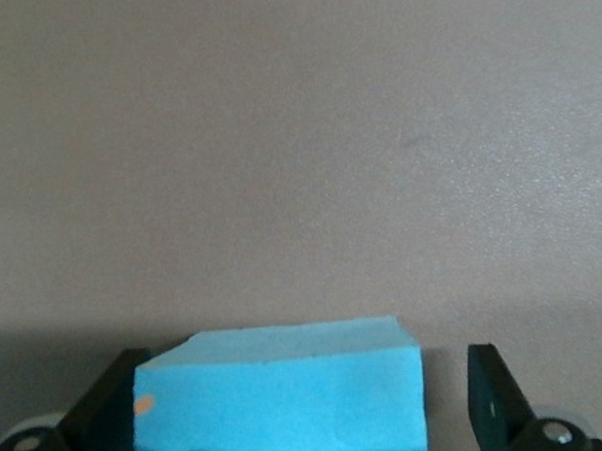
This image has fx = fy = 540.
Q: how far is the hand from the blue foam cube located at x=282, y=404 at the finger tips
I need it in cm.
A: 4.8 cm
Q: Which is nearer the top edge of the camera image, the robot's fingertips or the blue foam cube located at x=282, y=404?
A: the robot's fingertips
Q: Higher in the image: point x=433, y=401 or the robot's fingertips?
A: the robot's fingertips
